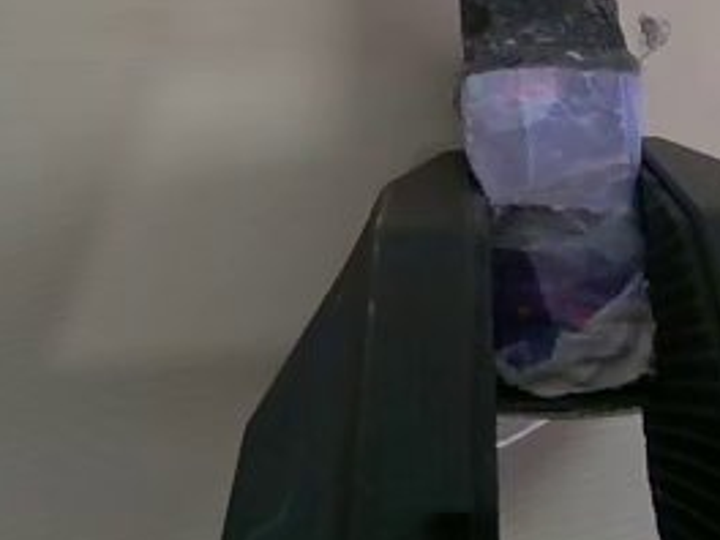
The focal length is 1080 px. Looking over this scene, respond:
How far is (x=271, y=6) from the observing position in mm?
109

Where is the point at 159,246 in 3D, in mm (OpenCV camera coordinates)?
(-18, -2, 100)

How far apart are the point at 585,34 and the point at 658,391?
0.107ft

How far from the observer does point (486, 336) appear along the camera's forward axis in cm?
6.8

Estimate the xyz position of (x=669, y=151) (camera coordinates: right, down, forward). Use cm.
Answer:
(2.7, -1.0, 9.1)

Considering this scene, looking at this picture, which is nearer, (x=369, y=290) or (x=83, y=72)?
(x=369, y=290)

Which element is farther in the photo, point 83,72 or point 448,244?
point 83,72

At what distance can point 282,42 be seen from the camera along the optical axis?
0.354 ft

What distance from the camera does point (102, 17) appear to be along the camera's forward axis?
0.106 metres

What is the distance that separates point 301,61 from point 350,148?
10mm

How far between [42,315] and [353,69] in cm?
3.8

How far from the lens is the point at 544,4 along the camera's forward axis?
0.096m

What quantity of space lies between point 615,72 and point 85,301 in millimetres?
50

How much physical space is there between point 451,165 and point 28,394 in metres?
0.040

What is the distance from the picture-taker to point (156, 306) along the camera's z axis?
9.8 centimetres

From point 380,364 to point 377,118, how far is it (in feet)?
0.150

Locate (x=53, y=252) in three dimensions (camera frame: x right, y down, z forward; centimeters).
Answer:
(-2.7, -0.2, 9.9)

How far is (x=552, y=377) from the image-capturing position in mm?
85

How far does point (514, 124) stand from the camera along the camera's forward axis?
85mm

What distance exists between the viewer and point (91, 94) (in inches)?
4.10
